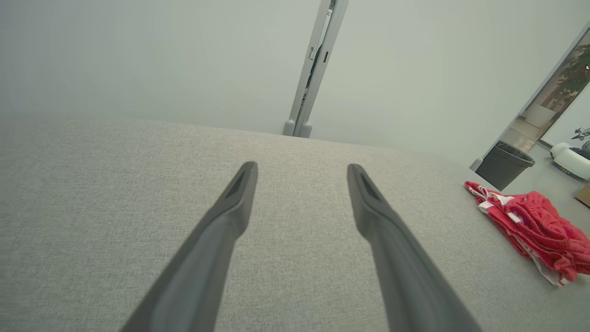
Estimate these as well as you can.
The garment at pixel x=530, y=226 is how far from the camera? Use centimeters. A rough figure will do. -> 37 centimeters
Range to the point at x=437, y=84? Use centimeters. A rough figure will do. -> 86 centimeters
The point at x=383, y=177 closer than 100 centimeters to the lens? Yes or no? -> yes
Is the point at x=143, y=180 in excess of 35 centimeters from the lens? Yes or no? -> no
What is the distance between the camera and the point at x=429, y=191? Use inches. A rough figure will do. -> 17 inches
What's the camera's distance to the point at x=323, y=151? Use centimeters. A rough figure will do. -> 46 centimeters
